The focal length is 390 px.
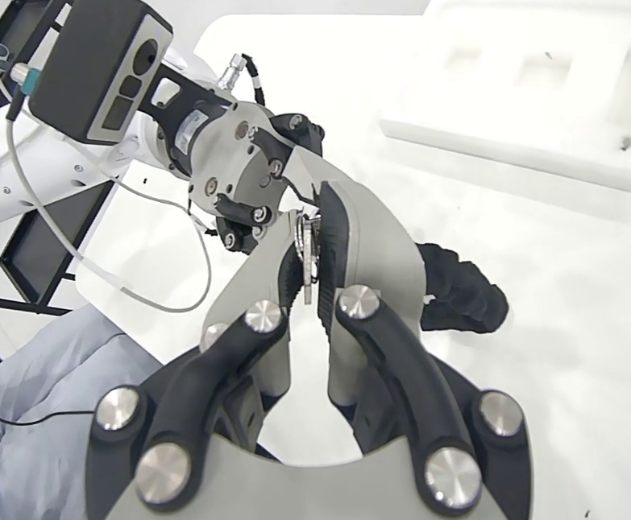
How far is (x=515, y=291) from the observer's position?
38.5 cm

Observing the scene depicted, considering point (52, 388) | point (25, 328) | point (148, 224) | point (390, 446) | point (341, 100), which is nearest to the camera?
point (390, 446)

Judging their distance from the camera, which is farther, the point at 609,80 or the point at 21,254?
the point at 21,254

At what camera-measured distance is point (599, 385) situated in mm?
338

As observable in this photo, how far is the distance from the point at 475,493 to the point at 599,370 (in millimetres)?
368

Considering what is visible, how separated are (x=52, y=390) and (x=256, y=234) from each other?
737mm

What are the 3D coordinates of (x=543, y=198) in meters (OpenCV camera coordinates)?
(0.238, -0.064, 0.389)

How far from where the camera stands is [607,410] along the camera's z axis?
332 millimetres

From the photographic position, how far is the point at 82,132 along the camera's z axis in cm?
16.5

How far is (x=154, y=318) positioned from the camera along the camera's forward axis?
593 mm

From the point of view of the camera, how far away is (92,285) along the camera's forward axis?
67.5cm

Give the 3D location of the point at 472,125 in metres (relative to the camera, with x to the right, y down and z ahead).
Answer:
(0.171, -0.147, 0.401)

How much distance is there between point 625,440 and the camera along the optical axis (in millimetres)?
321

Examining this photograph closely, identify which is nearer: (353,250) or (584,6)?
(353,250)

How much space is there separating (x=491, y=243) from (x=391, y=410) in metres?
0.37

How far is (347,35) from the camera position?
0.55 metres

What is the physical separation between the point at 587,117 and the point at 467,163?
0.13m
